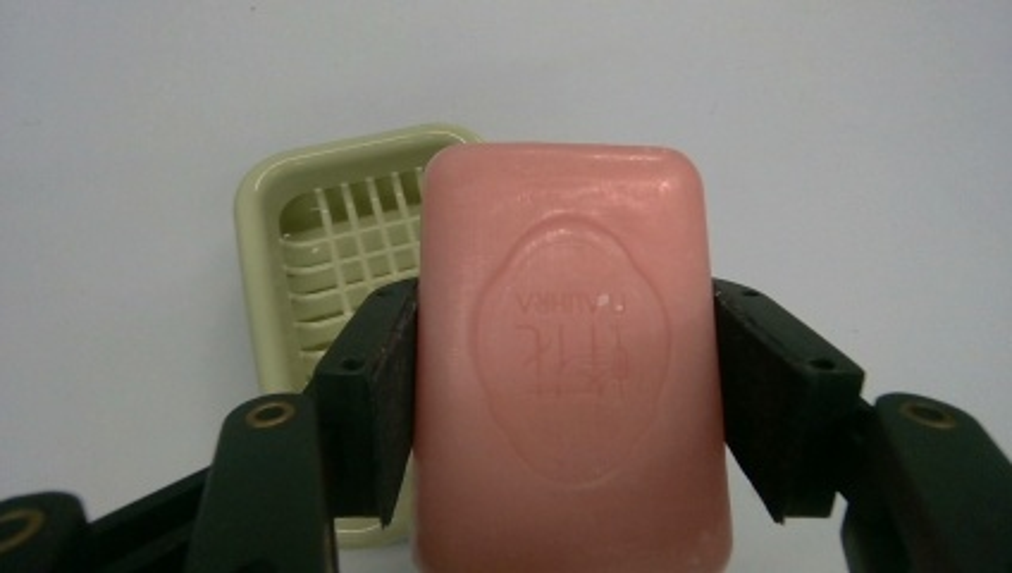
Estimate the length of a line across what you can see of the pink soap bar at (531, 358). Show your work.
Actual span ≈ 4.7 cm
Edge pixels: (418, 358), (714, 358)
Span in the image = 714 − 418 = 296 px
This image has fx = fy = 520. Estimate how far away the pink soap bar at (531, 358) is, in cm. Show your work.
Distance = focal length × actual span / span in the image = 520 × 4.7 / 296 = 8.3 cm
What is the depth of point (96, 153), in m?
0.20
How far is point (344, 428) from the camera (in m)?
0.07
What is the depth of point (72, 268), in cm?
17.8
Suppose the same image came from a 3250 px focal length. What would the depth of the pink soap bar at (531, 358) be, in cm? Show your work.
Distance = focal length × actual span / span in the image = 3250 × 4.7 / 296 = 51.6 cm
